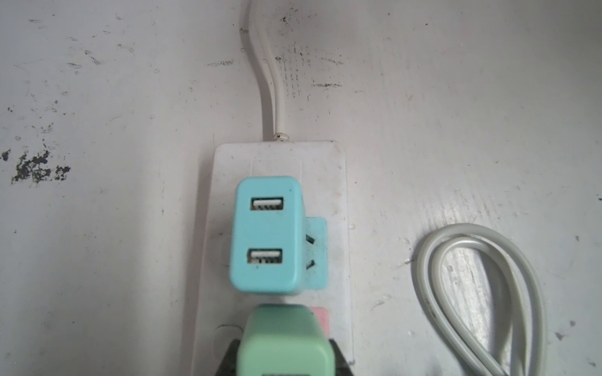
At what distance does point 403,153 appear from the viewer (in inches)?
7.18

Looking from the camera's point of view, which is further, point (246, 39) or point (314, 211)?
point (246, 39)

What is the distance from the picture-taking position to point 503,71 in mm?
199

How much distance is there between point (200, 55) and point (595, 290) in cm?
29.4

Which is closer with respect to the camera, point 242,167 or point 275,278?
point 275,278

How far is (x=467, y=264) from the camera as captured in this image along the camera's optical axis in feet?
0.525

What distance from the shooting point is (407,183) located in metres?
0.176

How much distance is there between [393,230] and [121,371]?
18.3 cm

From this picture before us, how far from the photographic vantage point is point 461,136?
0.185m

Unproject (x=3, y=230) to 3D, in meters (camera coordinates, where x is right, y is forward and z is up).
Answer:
(-0.215, 0.174, -0.029)

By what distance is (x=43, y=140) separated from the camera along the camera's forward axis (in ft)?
0.642

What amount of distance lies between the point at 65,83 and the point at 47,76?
21 millimetres

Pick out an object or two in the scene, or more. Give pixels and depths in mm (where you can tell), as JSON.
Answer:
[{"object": "blue plug", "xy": [266, 235], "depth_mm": 93}, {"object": "looped white cable", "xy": [477, 296]}, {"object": "green plug", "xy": [282, 345], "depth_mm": 68}]

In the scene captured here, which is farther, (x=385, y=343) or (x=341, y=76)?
(x=341, y=76)

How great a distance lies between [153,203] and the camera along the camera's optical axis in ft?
0.582

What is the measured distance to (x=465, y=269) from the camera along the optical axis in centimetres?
15.9

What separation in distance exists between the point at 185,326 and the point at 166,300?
0.79 inches

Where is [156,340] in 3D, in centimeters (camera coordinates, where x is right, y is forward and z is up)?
(-8.8, 15.1, -8.7)
